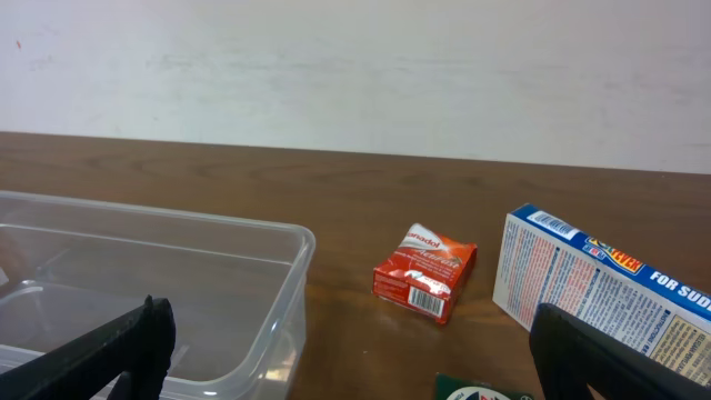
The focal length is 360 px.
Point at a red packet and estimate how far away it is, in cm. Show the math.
Location: (426, 272)
Endpoints: (391, 255), (461, 286)
Span in pixels = √((461 - 391)² + (286 - 255)²) = 77 px
Actual span ≈ 6.6 cm
Distance from the camera = focal length · actual span / span in pixels = 360 · 6.6 / 77 = 30.9 cm
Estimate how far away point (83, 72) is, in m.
0.63
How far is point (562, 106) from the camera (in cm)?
53.5
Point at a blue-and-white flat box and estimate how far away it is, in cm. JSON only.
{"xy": [601, 281], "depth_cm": 22.5}
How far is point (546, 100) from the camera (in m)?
0.54
